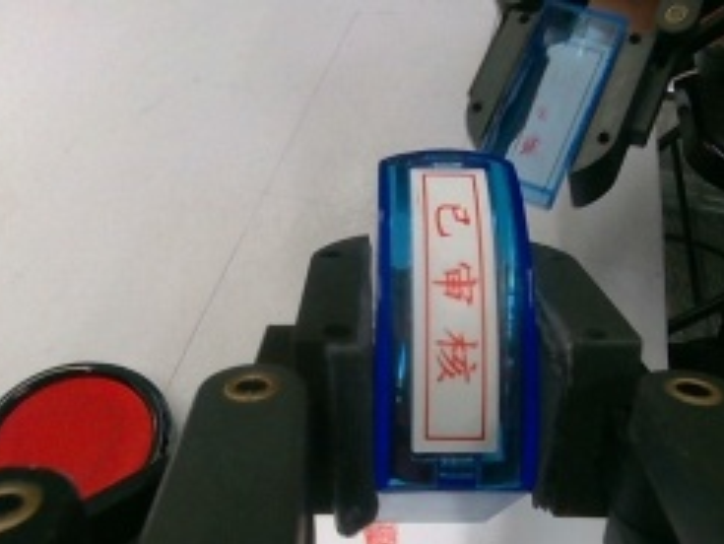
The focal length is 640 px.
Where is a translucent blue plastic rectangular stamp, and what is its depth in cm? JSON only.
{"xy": [548, 107], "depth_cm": 16.9}
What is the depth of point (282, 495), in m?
0.062
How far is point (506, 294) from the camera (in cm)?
9.8
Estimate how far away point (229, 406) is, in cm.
7.6
